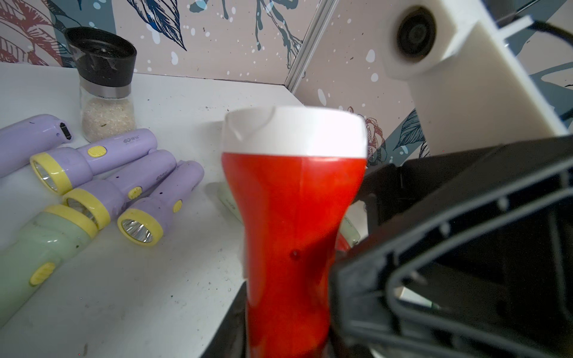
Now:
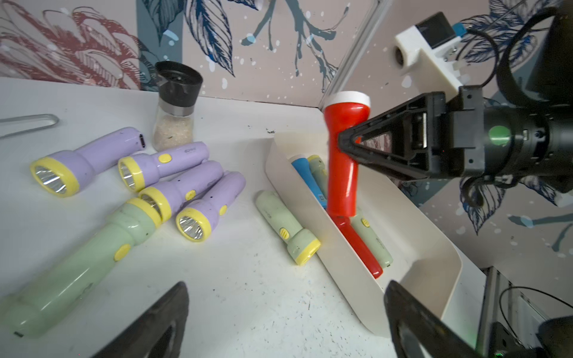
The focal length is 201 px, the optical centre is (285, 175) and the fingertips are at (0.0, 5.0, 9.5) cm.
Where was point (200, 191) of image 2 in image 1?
[148, 187]
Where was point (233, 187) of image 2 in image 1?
[189, 179]
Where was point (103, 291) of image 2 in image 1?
[22, 323]
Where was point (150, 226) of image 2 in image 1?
[81, 236]
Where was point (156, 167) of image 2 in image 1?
[86, 163]
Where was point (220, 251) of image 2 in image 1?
[177, 251]
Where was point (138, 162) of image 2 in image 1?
[57, 159]
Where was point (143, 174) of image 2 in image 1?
[66, 174]
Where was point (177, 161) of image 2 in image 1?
[115, 154]
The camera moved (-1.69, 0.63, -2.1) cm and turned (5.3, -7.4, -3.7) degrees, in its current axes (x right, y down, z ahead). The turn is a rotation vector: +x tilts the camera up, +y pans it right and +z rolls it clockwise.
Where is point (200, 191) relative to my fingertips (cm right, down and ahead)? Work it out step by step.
In image 1: (148, 187)
Lens distortion: small
Corrected for the turn = (148, 187) rotated by (-5.3, 7.4, 3.7) degrees = (181, 197)
Shift in x = 181 - 200 = -19 px
Pixels from centre = 181 - 285 = -104 px
Depth = (focal length · move right - pixels from centre · move ahead) / shift = (201 · (-1.69) - (-104) · (-2.1)) / (-19) = (-339.69 - 218.4) / (-19) = -558.09 / (-19) = 29.4 cm
Right of the camera = (x - centre x) · depth / focal length = (200 - 285) · 29.4 / 201 = -12.4 cm
Down from the camera = (y - centre y) · depth / focal length = (191 - 175) · 29.4 / 201 = 2.3 cm
From the fingertips = (right, down, depth) - fingertips = (-12.4, 2.3, 29.4) - (0.0, 5.0, 9.5) = (-12.4, -2.7, 19.9) cm
Between the fingers? no
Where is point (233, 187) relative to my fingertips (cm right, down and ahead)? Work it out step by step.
In image 1: (189, 179)
Lens distortion: small
Corrected for the turn = (189, 179) rotated by (-5.3, 7.4, 3.7) degrees = (218, 192)
Shift in x = 218 - 233 = -15 px
Pixels from centre = 218 - 285 = -67 px
Depth = (focal length · move right - pixels from centre · move ahead) / shift = (201 · (-1.69) - (-67) · (-2.1)) / (-15) = (-339.69 - 140.7) / (-15) = -480.39 / (-15) = 32.0 cm
Right of the camera = (x - centre x) · depth / focal length = (233 - 285) · 32.0 / 201 = -8.3 cm
Down from the camera = (y - centre y) · depth / focal length = (187 - 175) · 32.0 / 201 = 1.9 cm
From the fingertips = (right, down, depth) - fingertips = (-8.3, 1.9, 32.0) - (0.0, 5.0, 9.5) = (-8.3, -3.1, 22.5) cm
Between the fingers? no
